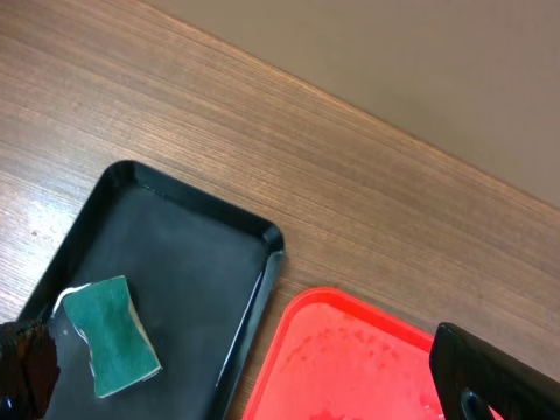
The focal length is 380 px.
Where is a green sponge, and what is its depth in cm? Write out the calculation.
Location: (98, 305)
Opposite edges: (90, 285), (130, 384)
Size in pixels = √((130 − 90)² + (384 − 285)²) = 107 px
Real size ≈ 8.9 cm
Depth = focal length × real size ÷ size in pixels = 380 × 8.9 ÷ 107 = 31.6 cm
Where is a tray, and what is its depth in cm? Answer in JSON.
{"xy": [194, 250], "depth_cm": 38.2}
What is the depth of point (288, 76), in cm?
47.9
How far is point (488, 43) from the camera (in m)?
0.347
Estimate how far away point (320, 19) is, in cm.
39.3
